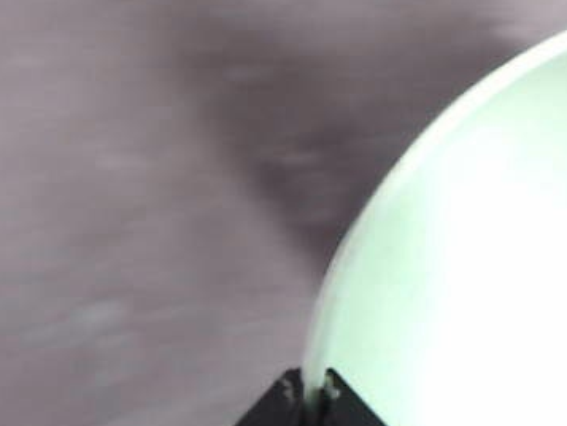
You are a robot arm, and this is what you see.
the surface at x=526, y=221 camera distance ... 159mm.
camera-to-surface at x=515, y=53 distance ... 372mm.
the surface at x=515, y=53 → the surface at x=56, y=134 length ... 239mm.
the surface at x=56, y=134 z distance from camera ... 378mm.
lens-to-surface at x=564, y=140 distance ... 155mm.
